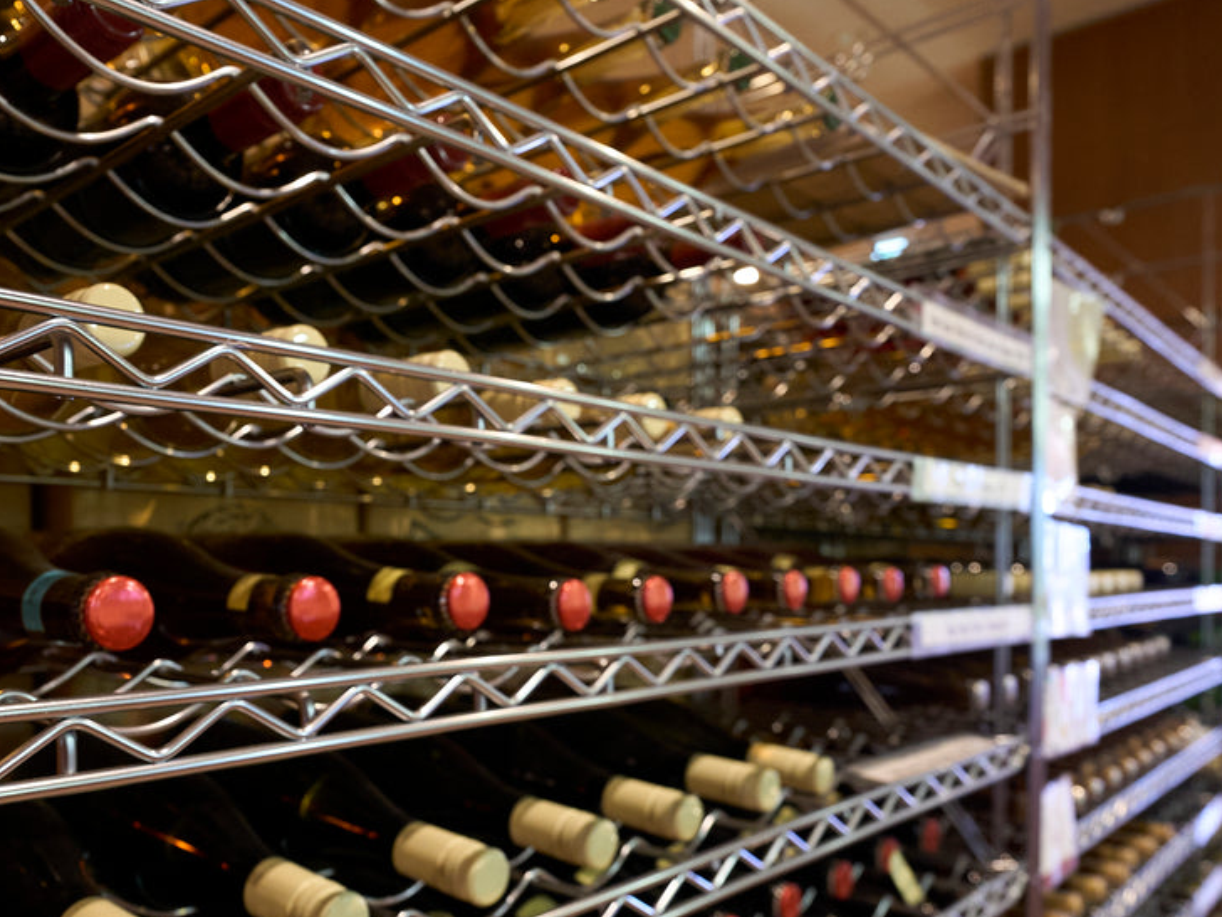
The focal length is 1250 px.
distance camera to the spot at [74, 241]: 46.4 centimeters
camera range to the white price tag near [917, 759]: 70.4 centimeters
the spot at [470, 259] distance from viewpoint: 54.6 centimeters
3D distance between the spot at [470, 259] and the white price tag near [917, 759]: 38.5 centimeters
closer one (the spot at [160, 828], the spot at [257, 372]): The spot at [257, 372]
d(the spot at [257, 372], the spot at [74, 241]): 15.2 centimeters
